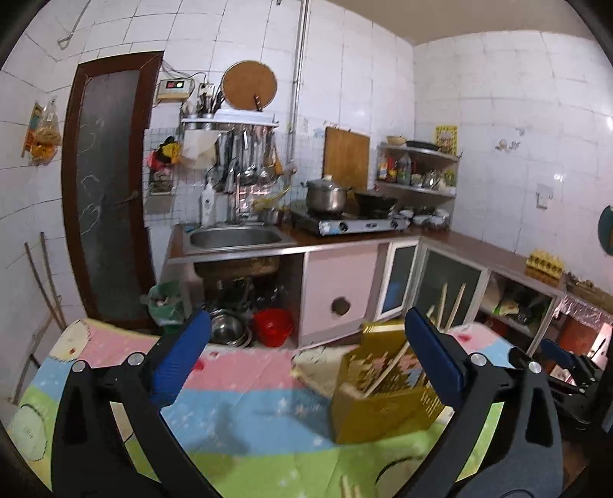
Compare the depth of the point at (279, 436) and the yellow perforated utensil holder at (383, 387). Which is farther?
the yellow perforated utensil holder at (383, 387)
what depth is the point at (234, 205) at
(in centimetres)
around 138.1cm
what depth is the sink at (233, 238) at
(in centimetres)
around 114.1cm
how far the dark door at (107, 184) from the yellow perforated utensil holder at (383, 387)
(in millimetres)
around 1605mm
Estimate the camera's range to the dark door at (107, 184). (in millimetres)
around 1016mm
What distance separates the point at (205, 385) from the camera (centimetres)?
around 30.6cm
